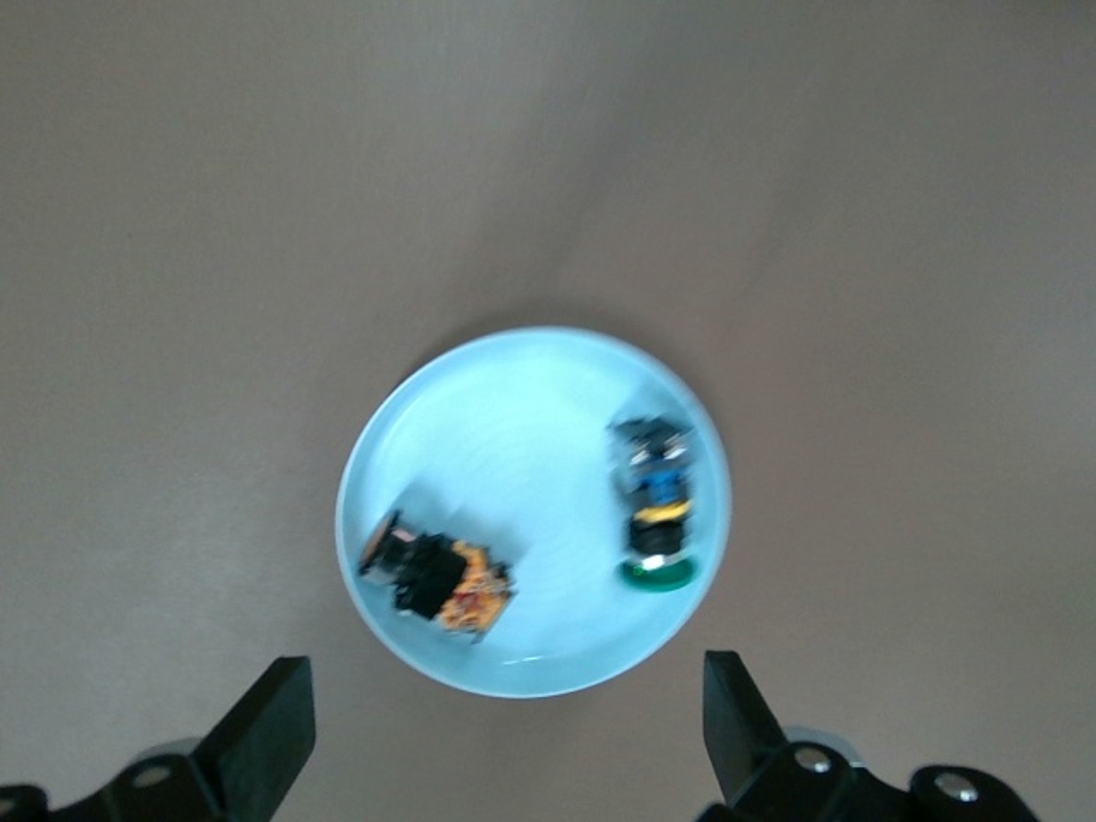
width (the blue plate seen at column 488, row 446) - 19 centimeters
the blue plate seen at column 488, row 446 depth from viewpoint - 32 centimeters
